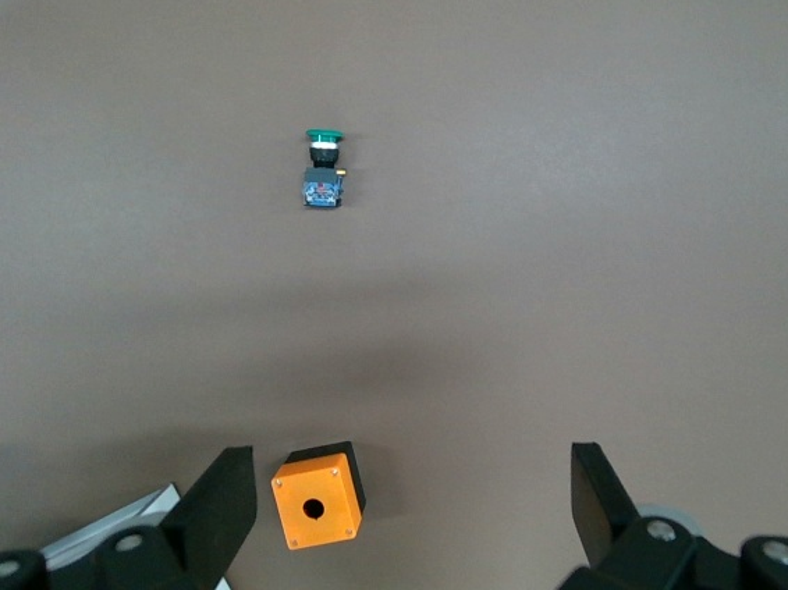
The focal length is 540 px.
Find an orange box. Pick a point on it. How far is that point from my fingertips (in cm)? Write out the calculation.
Where the fingertips would meet: pixel (413, 454), depth ≈ 16.4 cm
Orange box: pixel (316, 486), depth ≈ 54.6 cm
Forward = object depth - fingertip depth = 54.6 - 16.4 = 38.2 cm
Right of the fingertips ≈ -12.4 cm
Down from the fingertips ≈ 17.3 cm
Distance = √(forward² + right² + down²) = √(38.2² + (-12.4)² + 17.3²) = 43.7 cm
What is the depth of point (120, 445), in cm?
61.3
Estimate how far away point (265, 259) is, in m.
0.587
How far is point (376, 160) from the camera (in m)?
0.573
